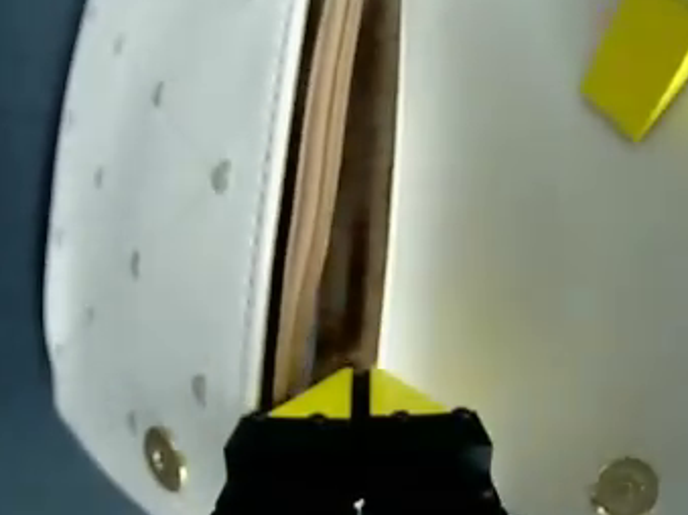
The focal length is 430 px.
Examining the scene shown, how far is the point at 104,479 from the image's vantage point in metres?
0.19

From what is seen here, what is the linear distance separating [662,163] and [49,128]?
0.778 feet

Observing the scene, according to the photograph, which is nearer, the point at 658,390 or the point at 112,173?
the point at 658,390

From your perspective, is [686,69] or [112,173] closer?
[686,69]

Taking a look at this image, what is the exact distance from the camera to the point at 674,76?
7.4cm

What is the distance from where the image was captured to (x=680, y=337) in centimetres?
8.9

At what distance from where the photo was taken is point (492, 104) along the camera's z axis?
12.2 cm

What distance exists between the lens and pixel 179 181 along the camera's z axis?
0.324 ft

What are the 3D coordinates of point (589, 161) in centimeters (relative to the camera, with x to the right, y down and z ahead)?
(6.8, -2.5, 10.3)

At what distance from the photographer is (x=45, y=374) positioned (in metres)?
0.17

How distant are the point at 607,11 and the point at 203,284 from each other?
0.13 metres

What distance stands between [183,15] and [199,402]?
10.4 centimetres

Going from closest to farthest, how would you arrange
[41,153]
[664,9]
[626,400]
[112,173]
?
1. [664,9]
2. [626,400]
3. [112,173]
4. [41,153]

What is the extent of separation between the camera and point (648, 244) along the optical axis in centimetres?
9.4

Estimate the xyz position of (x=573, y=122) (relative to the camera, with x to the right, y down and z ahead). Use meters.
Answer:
(0.065, -0.037, 0.105)

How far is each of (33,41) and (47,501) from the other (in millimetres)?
230

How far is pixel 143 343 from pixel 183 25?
0.09 metres

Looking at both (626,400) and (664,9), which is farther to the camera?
(626,400)

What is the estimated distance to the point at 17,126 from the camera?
14.8 centimetres

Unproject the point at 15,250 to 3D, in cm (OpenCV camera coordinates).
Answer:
(-14.9, 0.2, 15.4)

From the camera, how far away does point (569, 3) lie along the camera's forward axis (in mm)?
98

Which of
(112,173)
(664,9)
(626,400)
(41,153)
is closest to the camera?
(664,9)

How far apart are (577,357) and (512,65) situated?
0.288 feet
